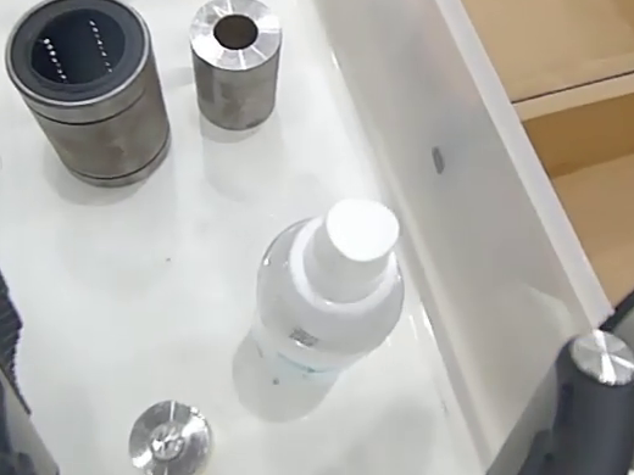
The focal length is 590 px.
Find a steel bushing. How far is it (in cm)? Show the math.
Location: (233, 65)
Edge pixels: (192, 58), (277, 67)
Span in the image = sqrt((277 - 192)^2 + (67 - 58)^2) = 85 px
Real span ≈ 3.4 cm
Distance from the camera = focal length * real span / span in the image = 590 * 3.4 / 85 = 23.6 cm
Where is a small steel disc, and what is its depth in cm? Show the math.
Location: (167, 442)
Edge pixels: (139, 416), (203, 467)
Span in the image = sqrt((203 - 139)^2 + (467 - 416)^2) = 82 px
Real span ≈ 3.2 cm
Distance from the camera = focal length * real span / span in the image = 590 * 3.2 / 82 = 23.0 cm
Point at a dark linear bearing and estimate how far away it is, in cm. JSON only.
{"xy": [87, 90], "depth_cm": 20.4}
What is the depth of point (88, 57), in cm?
23.9
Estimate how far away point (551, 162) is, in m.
0.259
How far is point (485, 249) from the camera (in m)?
0.201
